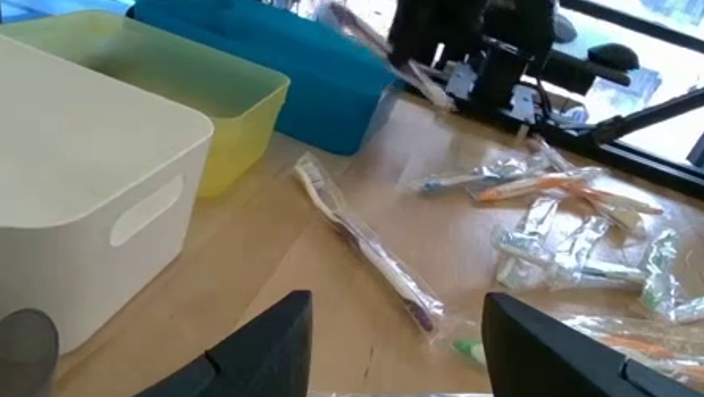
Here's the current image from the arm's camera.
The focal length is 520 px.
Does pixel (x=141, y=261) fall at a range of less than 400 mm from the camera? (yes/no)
yes
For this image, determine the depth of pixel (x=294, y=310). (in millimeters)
92 mm
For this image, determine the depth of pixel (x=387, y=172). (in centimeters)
49.1 cm
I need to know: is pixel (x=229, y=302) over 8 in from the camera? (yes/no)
yes
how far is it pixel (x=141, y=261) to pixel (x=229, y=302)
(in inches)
2.1 in
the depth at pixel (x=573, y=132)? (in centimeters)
69.9 cm
